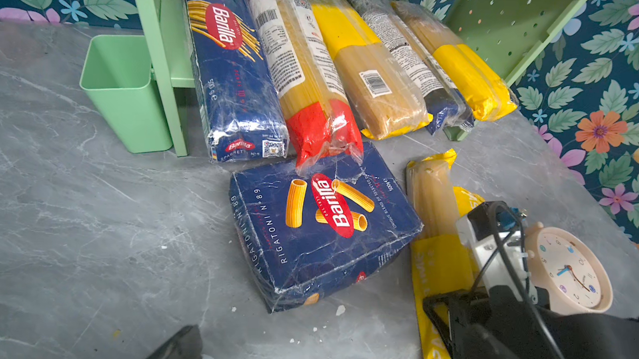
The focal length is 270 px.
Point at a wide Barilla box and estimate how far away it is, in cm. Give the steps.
Location: (323, 226)
Opposite edges: (242, 245), (410, 204)
Apparent size = √((410 - 242)² + (245 - 204)²) = 173 px
Actual size ≈ 20.6 cm
Distance = focal length · actual size / apparent size = 270 · 20.6 / 173 = 32.2 cm
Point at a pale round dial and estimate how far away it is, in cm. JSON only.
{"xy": [569, 269], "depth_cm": 40.6}
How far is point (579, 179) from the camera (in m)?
0.654
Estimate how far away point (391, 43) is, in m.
0.372
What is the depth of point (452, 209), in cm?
36.3
